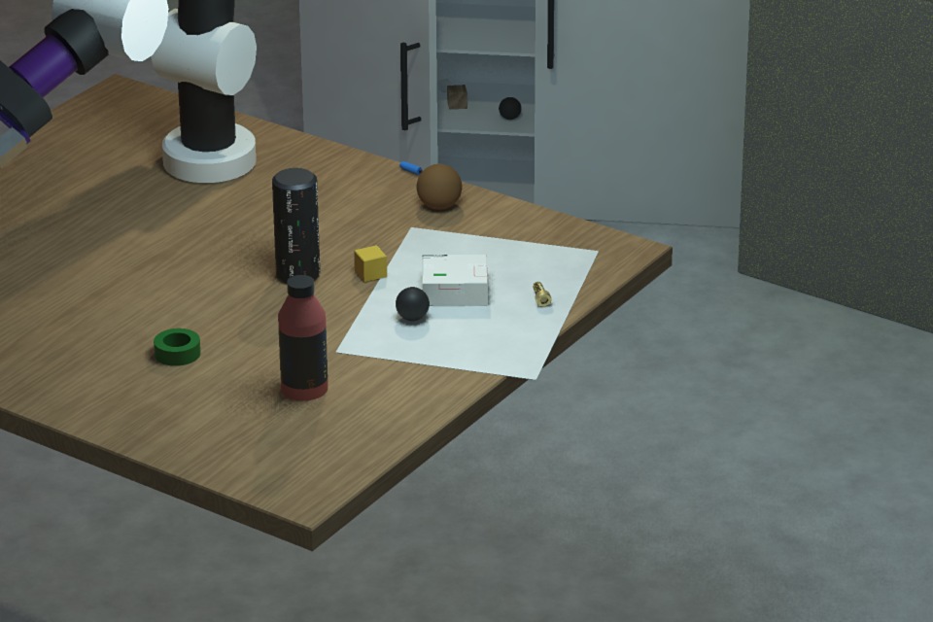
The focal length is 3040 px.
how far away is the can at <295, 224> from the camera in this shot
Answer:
3.57 meters
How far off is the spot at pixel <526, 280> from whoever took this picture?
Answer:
3.63 meters
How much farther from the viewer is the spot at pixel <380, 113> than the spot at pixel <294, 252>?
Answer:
1.46 meters
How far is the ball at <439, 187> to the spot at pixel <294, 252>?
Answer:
0.24 meters
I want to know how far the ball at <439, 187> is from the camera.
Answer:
3.75 meters
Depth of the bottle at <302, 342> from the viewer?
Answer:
3.36 meters
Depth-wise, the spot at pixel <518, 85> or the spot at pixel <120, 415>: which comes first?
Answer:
The spot at pixel <120, 415>
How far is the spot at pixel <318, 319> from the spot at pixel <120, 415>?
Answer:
0.25 meters
